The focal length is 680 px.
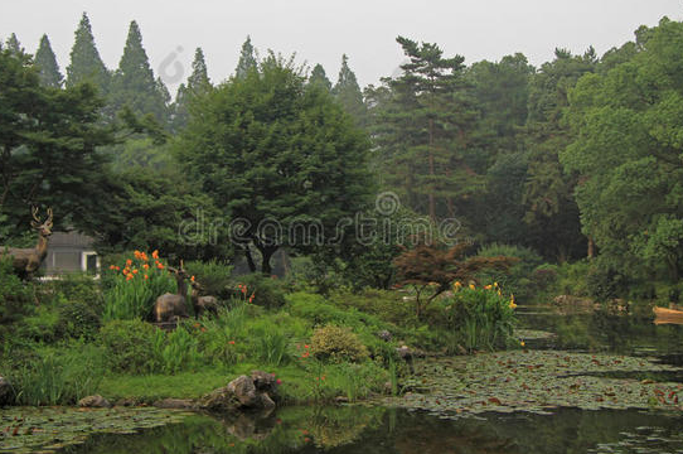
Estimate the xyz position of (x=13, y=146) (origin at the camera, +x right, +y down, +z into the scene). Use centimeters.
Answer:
(-1033, -252, 2102)

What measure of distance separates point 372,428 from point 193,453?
291 centimetres

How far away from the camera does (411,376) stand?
49.3 ft

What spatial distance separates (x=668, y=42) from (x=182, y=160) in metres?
26.8

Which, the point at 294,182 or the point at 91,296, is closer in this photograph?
the point at 91,296

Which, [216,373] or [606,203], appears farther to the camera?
[606,203]

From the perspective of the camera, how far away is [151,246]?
22515mm

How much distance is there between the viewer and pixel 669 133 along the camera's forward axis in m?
33.9

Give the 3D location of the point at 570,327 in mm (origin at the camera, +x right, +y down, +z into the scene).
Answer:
(9208, 4031, 27507)

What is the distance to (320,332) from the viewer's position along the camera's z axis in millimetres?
15004

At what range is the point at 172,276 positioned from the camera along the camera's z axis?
56.0 ft

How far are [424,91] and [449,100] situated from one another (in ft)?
10.1

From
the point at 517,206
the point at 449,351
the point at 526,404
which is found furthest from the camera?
the point at 517,206

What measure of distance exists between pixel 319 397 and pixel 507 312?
29.9 ft

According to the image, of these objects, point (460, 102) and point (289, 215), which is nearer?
point (289, 215)

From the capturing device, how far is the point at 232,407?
12.0 m

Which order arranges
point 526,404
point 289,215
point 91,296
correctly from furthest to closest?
point 289,215, point 91,296, point 526,404

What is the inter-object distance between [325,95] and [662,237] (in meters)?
18.3

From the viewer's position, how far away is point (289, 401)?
41.7 feet

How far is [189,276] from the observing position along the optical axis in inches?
682

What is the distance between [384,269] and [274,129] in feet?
23.4

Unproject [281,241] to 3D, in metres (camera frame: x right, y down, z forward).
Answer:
(-2.44, 0.59, 27.53)

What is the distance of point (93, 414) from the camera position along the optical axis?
36.2 feet
